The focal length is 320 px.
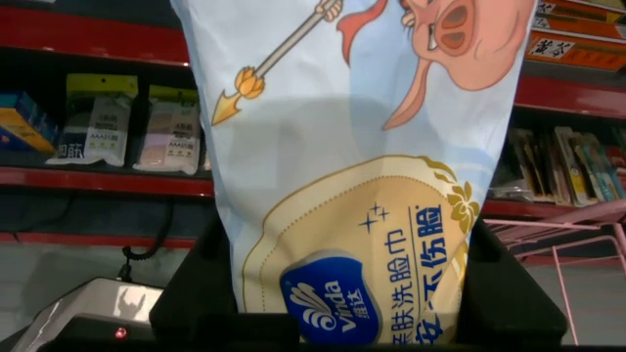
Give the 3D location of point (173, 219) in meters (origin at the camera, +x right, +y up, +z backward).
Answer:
(-0.465, -0.153, -1.081)

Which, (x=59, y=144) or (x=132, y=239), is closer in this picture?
(x=59, y=144)

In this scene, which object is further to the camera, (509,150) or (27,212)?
(27,212)

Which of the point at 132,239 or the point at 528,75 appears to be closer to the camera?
the point at 528,75

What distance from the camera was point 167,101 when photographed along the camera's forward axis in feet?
2.693

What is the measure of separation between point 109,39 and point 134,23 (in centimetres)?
3.4

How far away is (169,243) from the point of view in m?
1.077

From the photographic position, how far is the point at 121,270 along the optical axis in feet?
3.445

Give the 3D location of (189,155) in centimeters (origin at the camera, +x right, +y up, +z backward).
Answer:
(-28.8, 4.4, -75.8)

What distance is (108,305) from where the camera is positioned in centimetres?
85.8

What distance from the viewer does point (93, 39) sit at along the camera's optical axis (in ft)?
1.144

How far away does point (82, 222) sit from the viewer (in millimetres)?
1077

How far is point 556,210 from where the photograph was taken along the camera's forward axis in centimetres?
81.3

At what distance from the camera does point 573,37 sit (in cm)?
39.6

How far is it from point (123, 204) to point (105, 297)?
341 mm

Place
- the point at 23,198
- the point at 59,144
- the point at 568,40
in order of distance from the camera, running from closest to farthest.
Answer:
the point at 568,40 → the point at 59,144 → the point at 23,198

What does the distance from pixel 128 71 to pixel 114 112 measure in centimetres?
10.7

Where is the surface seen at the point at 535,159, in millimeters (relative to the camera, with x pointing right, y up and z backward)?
(585, 38, -825)

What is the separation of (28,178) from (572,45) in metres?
0.981

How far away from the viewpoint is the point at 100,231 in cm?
107.7

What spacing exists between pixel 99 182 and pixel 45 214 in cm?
56.4

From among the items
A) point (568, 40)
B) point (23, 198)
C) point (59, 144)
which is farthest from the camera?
point (23, 198)

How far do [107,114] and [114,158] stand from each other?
0.350 ft
